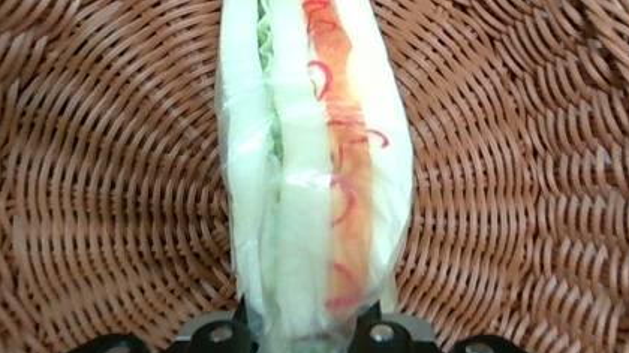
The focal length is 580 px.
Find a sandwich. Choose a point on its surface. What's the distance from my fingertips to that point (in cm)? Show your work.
Where the fingertips would meet: at (318, 289), depth ≈ 16.3 cm
Sandwich: at (313, 156), depth ≈ 15.0 cm
Ahead = object depth - fingertip depth = 15.0 - 16.3 = -1.3 cm
Right of the fingertips ≈ 0.0 cm
Down from the fingertips ≈ -3.9 cm
Total distance = √(ahead² + right² + down²) = √((-1.3)² + 0.0² + (-3.9)²) = 4.1 cm
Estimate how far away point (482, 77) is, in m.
0.242
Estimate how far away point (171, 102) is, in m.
0.233
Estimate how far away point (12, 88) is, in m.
0.225
